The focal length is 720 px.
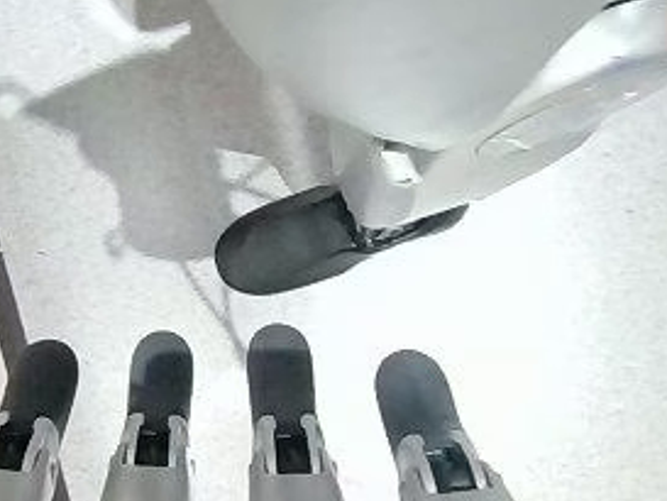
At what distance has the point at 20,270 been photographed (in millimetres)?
512

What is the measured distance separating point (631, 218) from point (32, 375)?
479mm

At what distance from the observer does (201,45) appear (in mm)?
531

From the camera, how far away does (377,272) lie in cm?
52.0

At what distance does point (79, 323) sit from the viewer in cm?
51.3

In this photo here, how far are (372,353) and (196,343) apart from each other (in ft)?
0.406

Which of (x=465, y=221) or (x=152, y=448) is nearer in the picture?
(x=152, y=448)

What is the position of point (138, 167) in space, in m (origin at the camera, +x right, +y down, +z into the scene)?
(-0.141, -0.062, 0.524)

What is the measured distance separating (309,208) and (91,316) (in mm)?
176

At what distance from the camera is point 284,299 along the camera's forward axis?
20.23 inches

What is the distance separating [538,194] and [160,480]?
461mm

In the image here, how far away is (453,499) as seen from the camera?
0.307 feet

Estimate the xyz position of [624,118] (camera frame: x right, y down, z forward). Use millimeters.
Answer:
(179, -80, 539)

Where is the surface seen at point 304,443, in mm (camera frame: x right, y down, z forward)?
(-4, 30, 112)

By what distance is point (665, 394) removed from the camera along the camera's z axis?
1.718 ft

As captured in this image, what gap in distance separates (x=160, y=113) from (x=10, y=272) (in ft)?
0.525

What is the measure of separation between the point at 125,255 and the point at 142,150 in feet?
0.250

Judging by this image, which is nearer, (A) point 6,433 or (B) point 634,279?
(A) point 6,433

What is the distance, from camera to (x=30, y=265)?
0.513 metres

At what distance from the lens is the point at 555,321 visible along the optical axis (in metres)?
0.524
